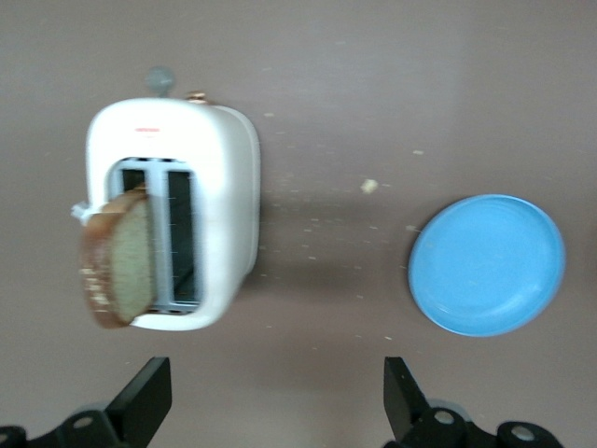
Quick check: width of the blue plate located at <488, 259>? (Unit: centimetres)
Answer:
20 centimetres
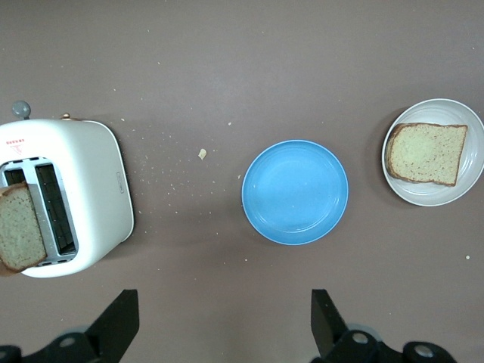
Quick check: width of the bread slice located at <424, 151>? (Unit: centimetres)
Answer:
14 centimetres
